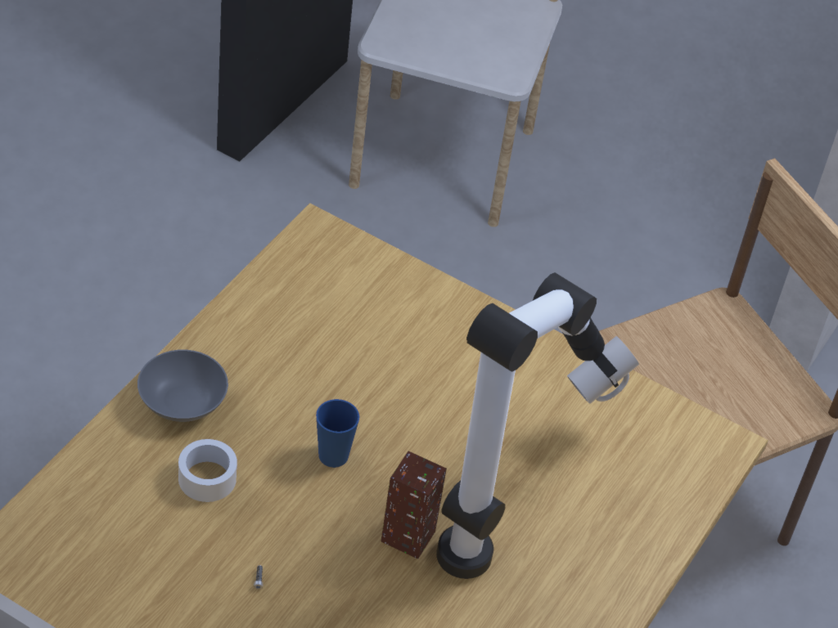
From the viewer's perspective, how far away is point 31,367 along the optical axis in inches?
179.83

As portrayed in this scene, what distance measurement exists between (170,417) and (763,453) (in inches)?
50.94

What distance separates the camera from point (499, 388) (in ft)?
9.704

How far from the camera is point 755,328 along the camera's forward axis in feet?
13.944

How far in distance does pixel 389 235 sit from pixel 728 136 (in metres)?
1.053

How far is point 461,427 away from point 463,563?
1.081ft

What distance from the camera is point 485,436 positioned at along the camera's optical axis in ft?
10.009

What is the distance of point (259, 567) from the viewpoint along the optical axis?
10.756ft

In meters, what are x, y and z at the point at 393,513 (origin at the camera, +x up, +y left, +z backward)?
(-0.337, 0.044, -3.282)

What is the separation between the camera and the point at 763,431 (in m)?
4.052

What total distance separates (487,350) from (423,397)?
70.8 centimetres

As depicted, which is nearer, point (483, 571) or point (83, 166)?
point (483, 571)

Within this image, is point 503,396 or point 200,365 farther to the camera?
point 200,365

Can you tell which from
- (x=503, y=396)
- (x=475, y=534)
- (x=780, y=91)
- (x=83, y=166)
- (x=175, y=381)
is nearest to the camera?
(x=503, y=396)

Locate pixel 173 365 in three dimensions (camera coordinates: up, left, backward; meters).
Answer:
(-0.093, 0.447, -3.544)

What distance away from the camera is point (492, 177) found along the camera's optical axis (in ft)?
16.950

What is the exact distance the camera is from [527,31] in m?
4.865
